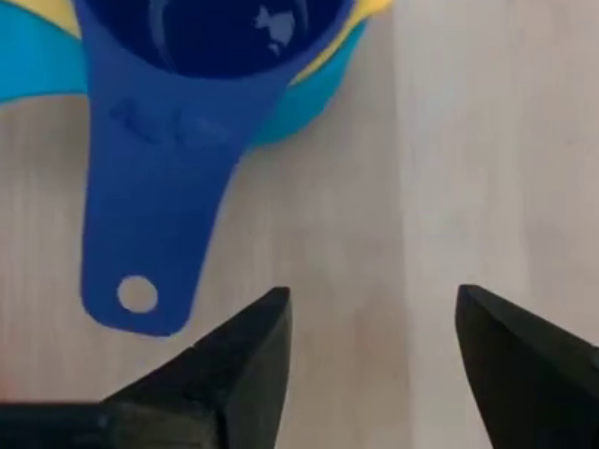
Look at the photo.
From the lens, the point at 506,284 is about 169 mm away.
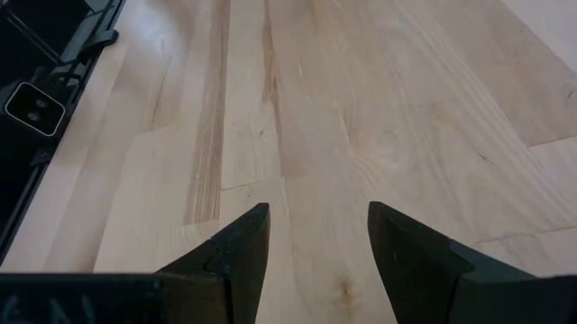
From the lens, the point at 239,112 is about 239 mm away.
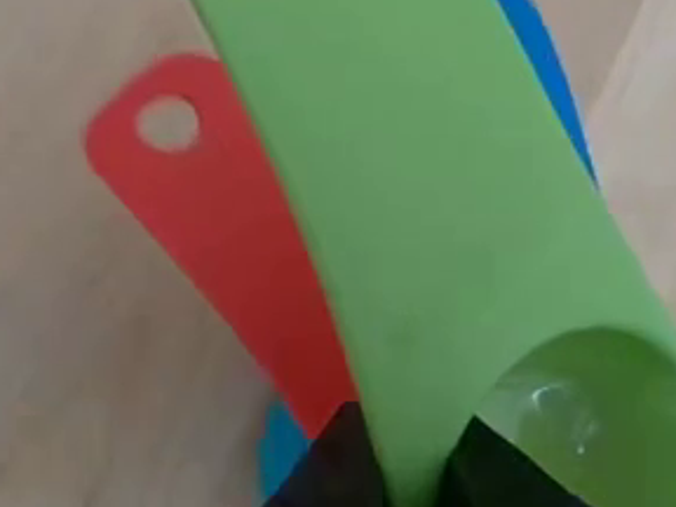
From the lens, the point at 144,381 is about 170 mm away.
